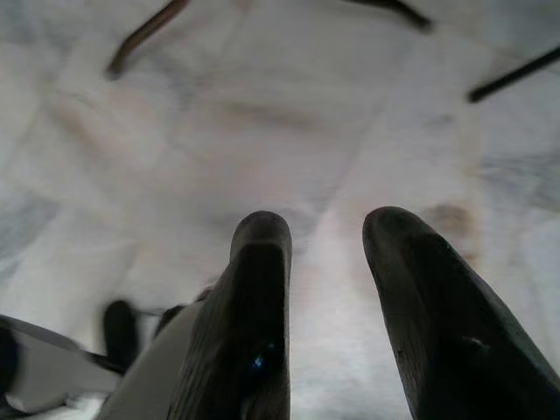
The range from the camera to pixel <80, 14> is 767mm.
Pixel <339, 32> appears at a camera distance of 761mm.
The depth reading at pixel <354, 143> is 668mm.
